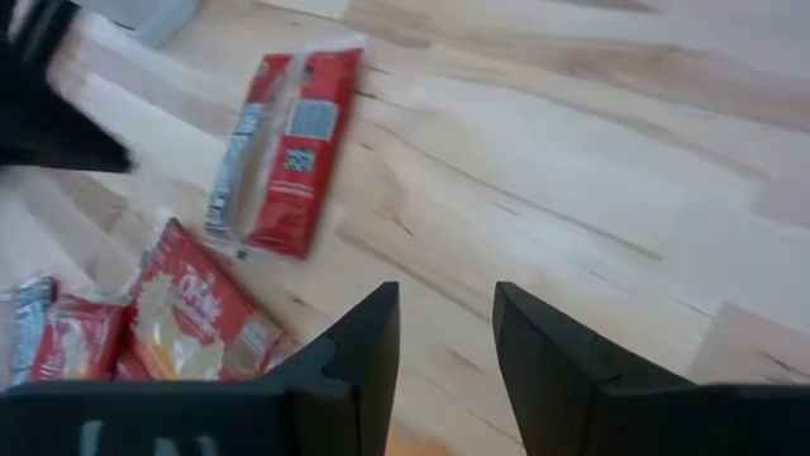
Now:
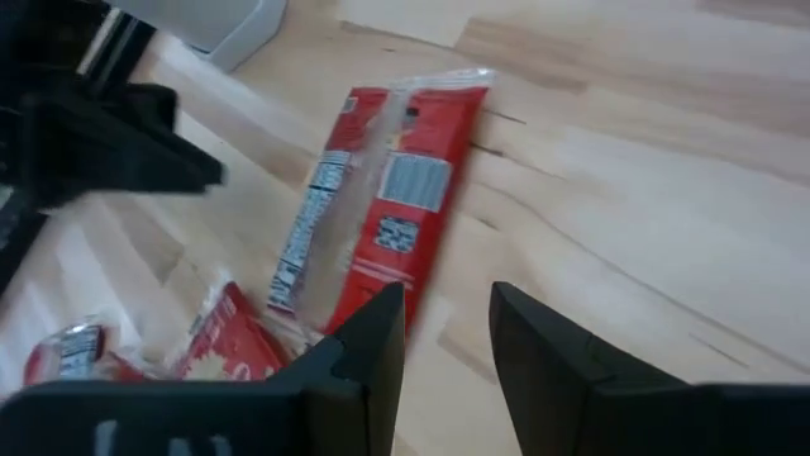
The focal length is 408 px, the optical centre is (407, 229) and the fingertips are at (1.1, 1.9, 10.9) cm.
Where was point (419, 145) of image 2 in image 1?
[314, 93]
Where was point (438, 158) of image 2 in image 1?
[328, 102]
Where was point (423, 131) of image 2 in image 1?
[316, 82]
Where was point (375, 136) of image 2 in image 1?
[282, 90]
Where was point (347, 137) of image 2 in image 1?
[261, 93]
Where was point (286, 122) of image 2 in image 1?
[210, 86]
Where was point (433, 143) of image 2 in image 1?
[324, 91]
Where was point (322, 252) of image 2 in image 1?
[245, 180]
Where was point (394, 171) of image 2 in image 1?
[296, 114]
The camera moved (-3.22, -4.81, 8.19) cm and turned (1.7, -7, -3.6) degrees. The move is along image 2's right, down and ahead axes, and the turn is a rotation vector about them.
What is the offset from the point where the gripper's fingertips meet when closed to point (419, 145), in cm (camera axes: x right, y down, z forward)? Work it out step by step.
Same point in image 1: (314, 93)
Lens distortion: small
Without the rotation = (314, 93) rotated by (-1.7, 7, 3.6) degrees = (374, 105)
Parallax in x = 374 - 419 = -45 px
Pixels from centre = 374 - 407 = -33 px
Depth = (focal length * move right - pixels from centre * move ahead) / parallax = (408 * (-3.22) - (-33) * 8.19) / (-45) = (-1313.76 - (-270.27)) / (-45) = -1043.49 / (-45) = 23.2 cm
Right of the camera = (x - centre x) * depth / focal length = (419 - 407) * 23.2 / 408 = 0.7 cm
Down from the camera = (y - centre y) * depth / focal length = (145 - 229) * 23.2 / 408 = -4.8 cm
Offset = (right, down, depth) - fingertips = (0.7, -4.8, 23.2) - (1.1, 1.9, 10.9) = (-0.4, -6.7, 12.3) cm
Between the fingers? no
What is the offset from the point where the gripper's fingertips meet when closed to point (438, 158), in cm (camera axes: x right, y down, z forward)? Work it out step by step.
Same point in image 1: (328, 102)
Lens distortion: small
Without the rotation = (328, 102) rotated by (-1.7, 7, 3.6) degrees = (387, 114)
Parallax in x = 387 - 438 = -51 px
Pixels from centre = 387 - 407 = -20 px
Depth = (focal length * move right - pixels from centre * move ahead) / parallax = (408 * (-3.22) - (-20) * 8.19) / (-51) = (-1313.76 - (-163.8)) / (-51) = -1149.96 / (-51) = 22.5 cm
Right of the camera = (x - centre x) * depth / focal length = (438 - 407) * 22.5 / 408 = 1.7 cm
Down from the camera = (y - centre y) * depth / focal length = (158 - 229) * 22.5 / 408 = -3.9 cm
Offset = (right, down, depth) - fingertips = (1.7, -3.9, 22.5) - (1.1, 1.9, 10.9) = (0.6, -5.8, 11.6) cm
Between the fingers? no
